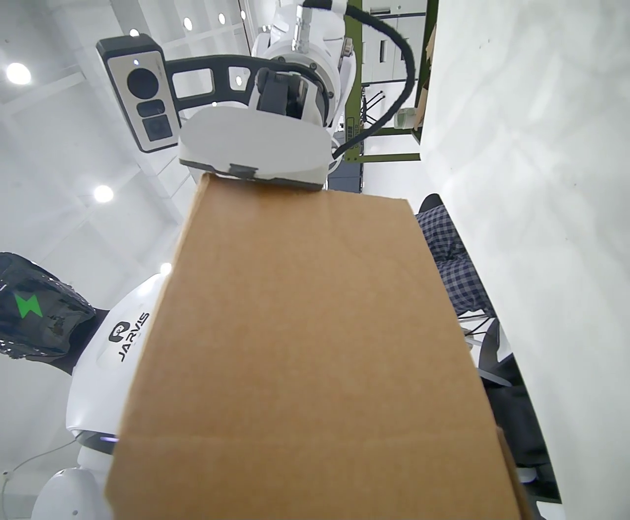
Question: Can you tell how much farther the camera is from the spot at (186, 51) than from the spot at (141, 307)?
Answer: Around 3883 millimeters

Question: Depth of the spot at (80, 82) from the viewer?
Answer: Around 3231 millimeters

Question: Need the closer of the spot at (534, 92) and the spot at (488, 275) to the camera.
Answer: The spot at (534, 92)

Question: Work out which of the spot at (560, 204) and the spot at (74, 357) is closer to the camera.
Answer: The spot at (560, 204)

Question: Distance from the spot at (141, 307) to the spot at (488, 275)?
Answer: Around 506 millimeters

